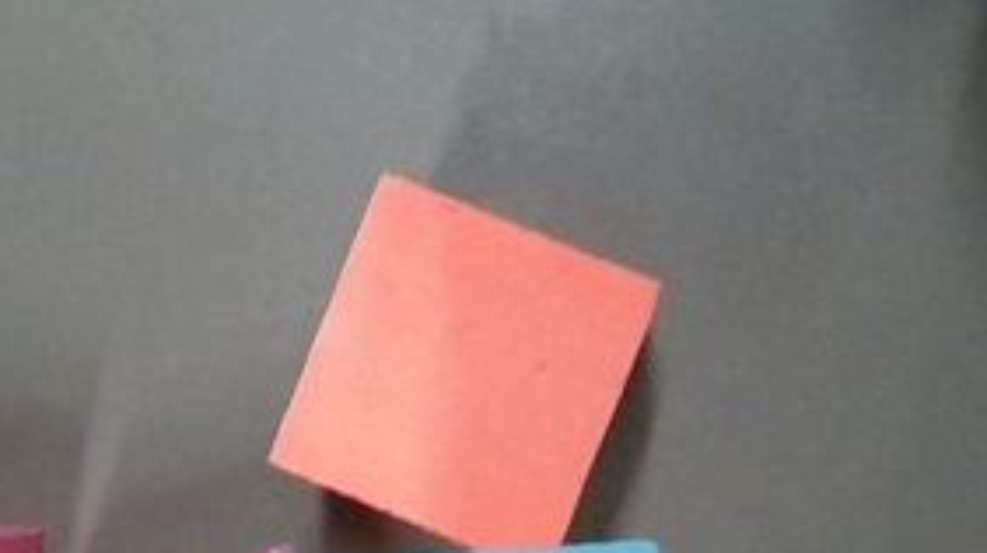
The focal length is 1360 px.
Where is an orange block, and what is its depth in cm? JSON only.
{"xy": [477, 341], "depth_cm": 26.5}
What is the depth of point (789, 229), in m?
0.32
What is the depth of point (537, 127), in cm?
32.9
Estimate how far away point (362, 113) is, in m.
0.33
